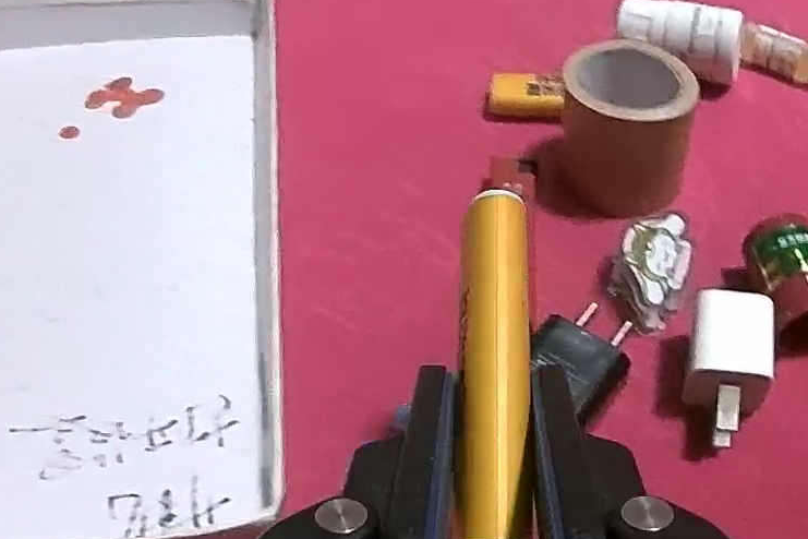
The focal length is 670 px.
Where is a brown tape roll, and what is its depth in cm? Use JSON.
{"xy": [628, 127], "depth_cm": 22.6}
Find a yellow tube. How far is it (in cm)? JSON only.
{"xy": [495, 323], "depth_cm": 11.6}
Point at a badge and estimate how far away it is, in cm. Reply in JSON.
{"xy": [653, 268], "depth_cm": 22.0}
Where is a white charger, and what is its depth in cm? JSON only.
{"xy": [730, 361], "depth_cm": 18.1}
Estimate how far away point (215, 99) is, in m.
0.309
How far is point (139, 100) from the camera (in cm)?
29.9
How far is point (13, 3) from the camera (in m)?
0.299
